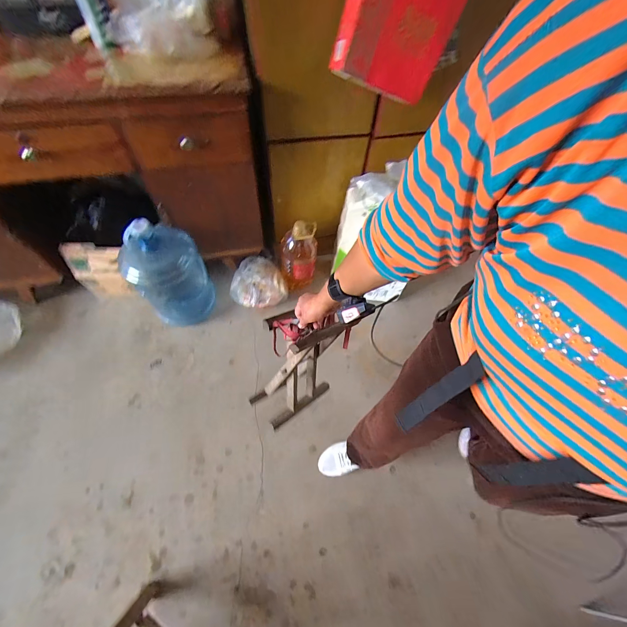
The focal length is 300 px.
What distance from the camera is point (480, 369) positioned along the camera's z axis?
375mm

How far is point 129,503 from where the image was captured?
0.964 meters

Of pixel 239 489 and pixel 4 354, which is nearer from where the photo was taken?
pixel 239 489

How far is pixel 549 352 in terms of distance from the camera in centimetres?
23.3

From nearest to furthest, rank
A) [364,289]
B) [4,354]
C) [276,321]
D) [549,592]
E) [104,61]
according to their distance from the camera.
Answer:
[364,289]
[276,321]
[549,592]
[104,61]
[4,354]

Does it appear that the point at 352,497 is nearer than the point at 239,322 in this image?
Yes

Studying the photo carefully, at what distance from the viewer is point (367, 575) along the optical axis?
90.3cm

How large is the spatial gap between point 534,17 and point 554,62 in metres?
0.030

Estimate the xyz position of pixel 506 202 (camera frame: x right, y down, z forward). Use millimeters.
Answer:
(145, -84, 223)

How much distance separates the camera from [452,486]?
1039mm

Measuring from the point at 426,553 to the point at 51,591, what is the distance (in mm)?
1101

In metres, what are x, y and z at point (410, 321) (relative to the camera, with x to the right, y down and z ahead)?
(0.433, 0.036, 1.328)

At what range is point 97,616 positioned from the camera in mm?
825

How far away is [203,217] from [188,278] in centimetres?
29.2

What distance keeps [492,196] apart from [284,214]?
112.2 centimetres

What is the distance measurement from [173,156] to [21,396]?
1114 mm

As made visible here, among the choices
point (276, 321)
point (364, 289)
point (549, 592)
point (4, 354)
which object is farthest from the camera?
point (4, 354)

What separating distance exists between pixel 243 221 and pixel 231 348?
58.0cm

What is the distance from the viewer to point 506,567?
0.908 meters

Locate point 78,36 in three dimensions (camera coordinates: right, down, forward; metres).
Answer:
(-0.739, -0.871, 0.934)

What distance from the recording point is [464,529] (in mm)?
973

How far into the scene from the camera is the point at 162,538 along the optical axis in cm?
92.3

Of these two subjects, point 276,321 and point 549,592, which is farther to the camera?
point 549,592
